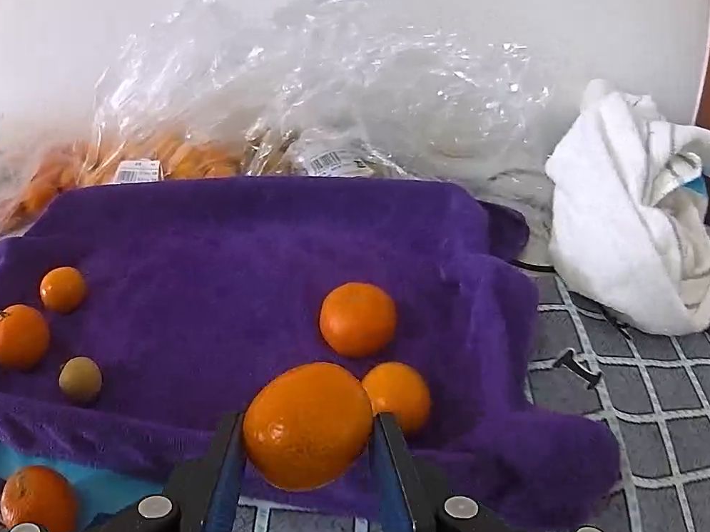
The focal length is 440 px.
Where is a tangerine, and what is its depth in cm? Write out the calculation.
Location: (308, 424)
Opposite edges: (256, 467), (360, 384)
Size in pixels = √((360 − 256)² + (467 − 384)²) = 133 px
True size ≈ 3.4 cm
Distance from the camera = focal length × true size / size in pixels = 440 × 3.4 / 133 = 11.2 cm
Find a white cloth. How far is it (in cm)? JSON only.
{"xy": [629, 244], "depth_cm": 20.0}
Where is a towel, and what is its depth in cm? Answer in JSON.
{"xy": [210, 279], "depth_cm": 28.3}
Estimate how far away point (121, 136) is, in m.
0.375
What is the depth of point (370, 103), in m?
0.339
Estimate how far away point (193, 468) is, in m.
0.089
